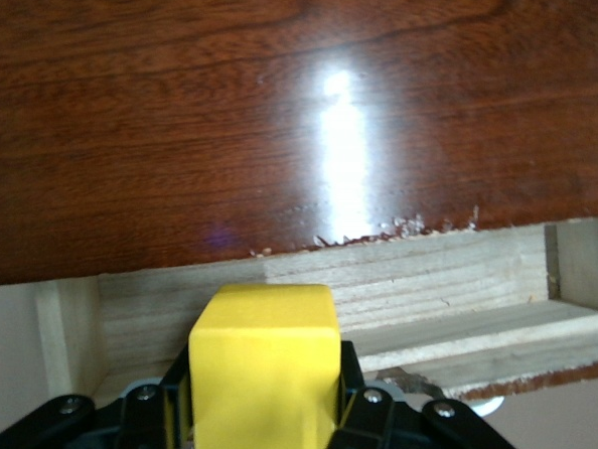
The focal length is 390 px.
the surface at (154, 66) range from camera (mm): 147
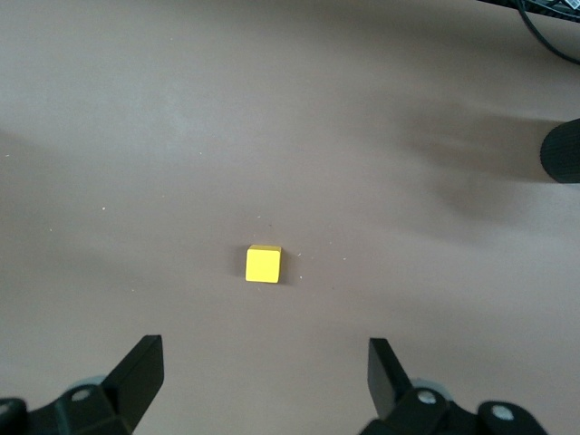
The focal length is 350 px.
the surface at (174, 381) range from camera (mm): 605
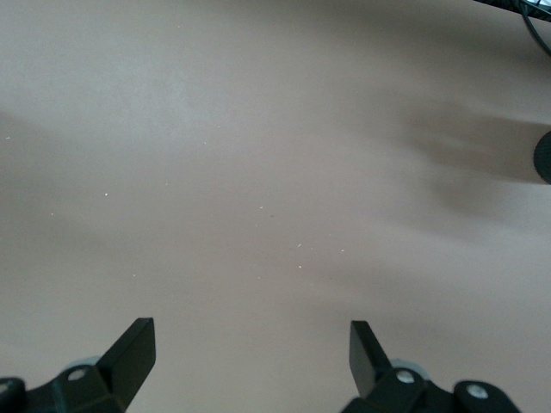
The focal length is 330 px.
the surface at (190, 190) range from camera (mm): 558
